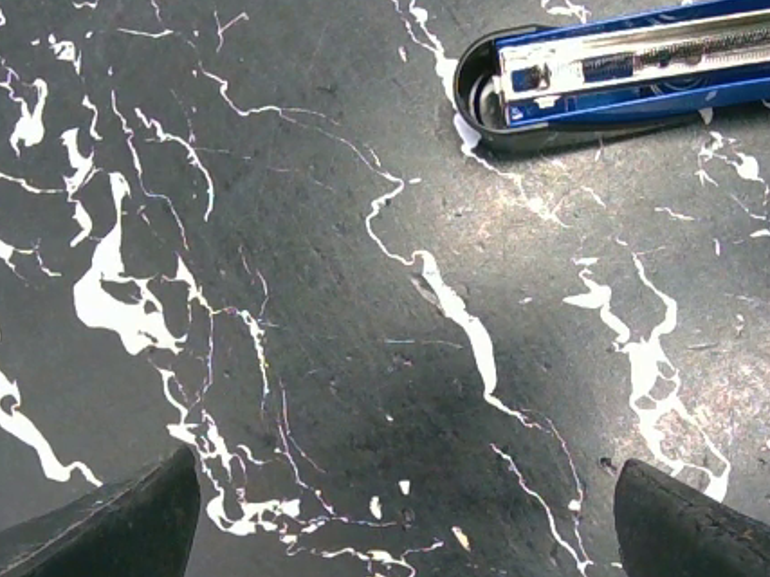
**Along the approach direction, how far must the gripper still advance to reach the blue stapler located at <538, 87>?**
Something like 9.3 centimeters.

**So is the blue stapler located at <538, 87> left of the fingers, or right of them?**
Hmm, right.

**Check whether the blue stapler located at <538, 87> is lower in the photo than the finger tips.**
No.

